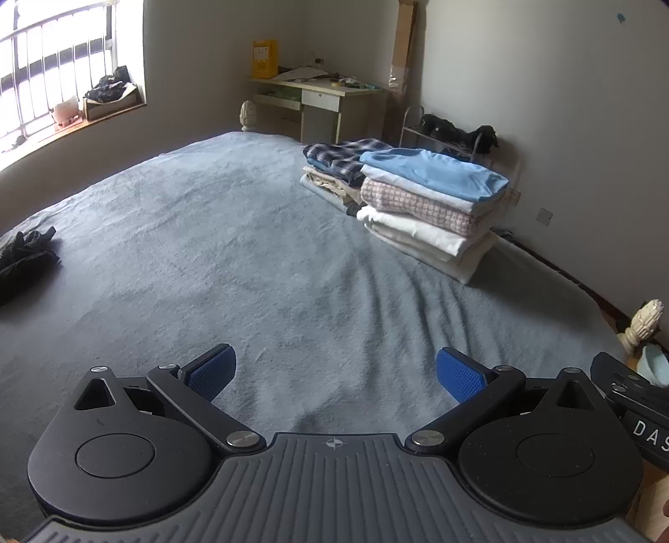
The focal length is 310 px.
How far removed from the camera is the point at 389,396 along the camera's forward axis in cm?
46.1

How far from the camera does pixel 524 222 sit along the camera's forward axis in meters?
1.56

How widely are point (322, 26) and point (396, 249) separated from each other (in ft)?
6.27

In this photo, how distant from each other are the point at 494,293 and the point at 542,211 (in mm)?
1199

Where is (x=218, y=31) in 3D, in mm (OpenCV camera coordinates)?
(-709, -1479, 1366)

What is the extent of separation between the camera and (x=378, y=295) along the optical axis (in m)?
0.61

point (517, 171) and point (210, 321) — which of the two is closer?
point (210, 321)

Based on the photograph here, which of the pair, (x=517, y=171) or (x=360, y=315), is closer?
(x=360, y=315)

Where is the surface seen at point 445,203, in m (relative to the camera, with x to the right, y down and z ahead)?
(0.206, -0.136, 0.554)

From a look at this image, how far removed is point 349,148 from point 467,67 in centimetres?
111.5

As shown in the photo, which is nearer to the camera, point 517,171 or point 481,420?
point 481,420

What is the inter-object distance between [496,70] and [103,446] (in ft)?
6.09

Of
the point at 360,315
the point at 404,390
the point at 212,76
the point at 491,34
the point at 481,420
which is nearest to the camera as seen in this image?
the point at 481,420

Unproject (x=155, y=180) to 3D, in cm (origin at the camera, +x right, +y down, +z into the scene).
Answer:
(-61.1, -32.6, 90.7)

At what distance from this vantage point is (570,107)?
1.07 m

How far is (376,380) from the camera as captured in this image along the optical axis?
18.91 inches

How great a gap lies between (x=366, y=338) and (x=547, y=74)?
159.4 cm

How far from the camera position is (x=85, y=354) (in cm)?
43.0

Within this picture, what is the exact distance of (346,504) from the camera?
42 mm

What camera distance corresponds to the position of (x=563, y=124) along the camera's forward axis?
114.2 cm

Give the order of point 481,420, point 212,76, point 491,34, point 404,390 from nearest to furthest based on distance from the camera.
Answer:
point 481,420 → point 404,390 → point 491,34 → point 212,76

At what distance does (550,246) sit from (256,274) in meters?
1.66

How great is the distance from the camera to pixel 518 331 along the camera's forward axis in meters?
0.57
